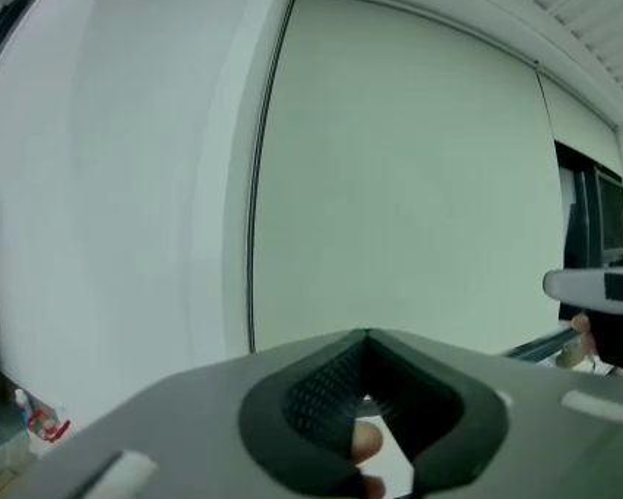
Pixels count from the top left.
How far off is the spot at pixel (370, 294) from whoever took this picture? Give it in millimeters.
729

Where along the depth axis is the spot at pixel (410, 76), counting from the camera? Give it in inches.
27.3

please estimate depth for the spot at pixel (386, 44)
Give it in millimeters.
687

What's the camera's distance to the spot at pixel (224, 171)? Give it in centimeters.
52.1

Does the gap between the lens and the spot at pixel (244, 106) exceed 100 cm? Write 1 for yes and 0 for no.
0

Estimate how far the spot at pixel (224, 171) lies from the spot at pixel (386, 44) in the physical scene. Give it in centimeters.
88.7

